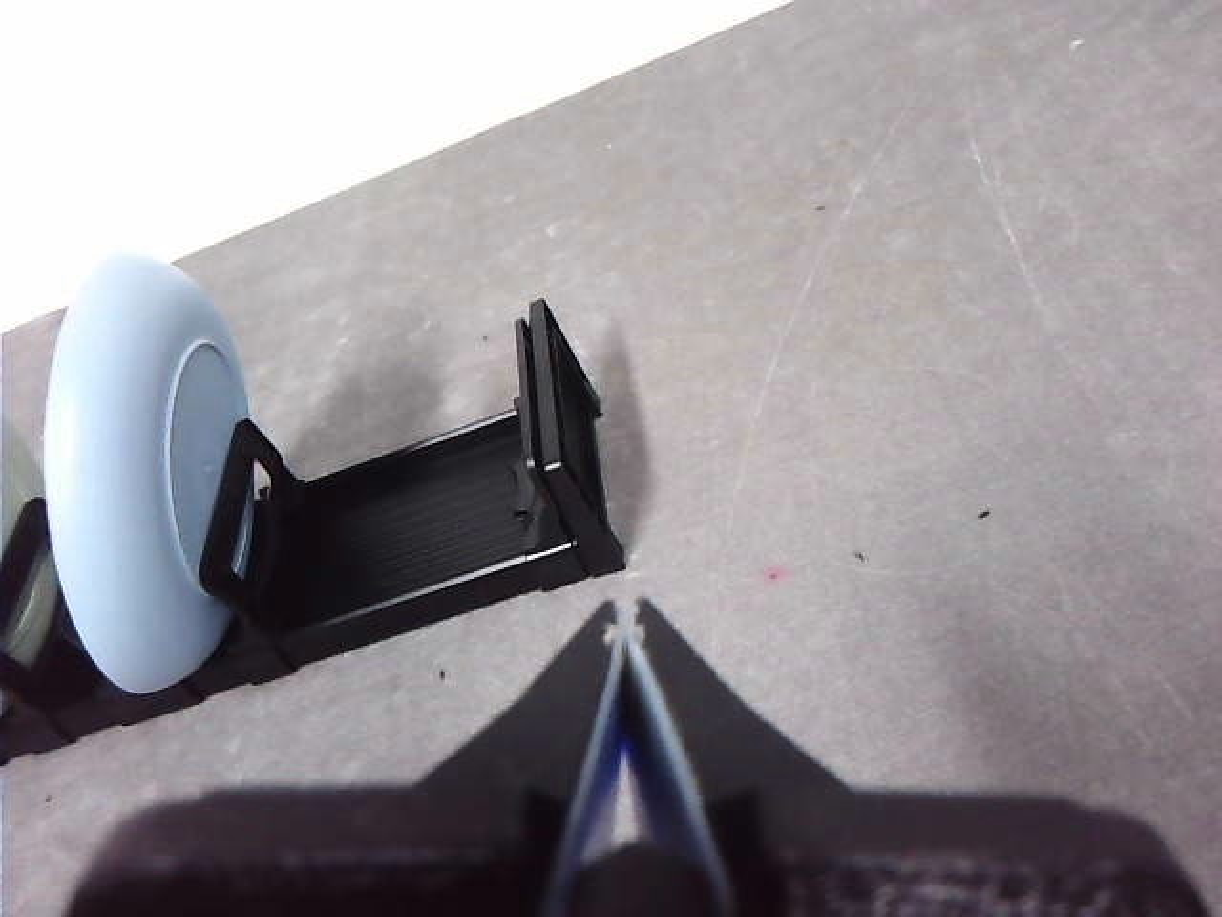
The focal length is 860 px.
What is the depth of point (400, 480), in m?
0.484
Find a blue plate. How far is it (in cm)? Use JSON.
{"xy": [134, 478], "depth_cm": 32.6}
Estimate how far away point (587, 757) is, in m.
0.086
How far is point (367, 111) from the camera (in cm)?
73.8
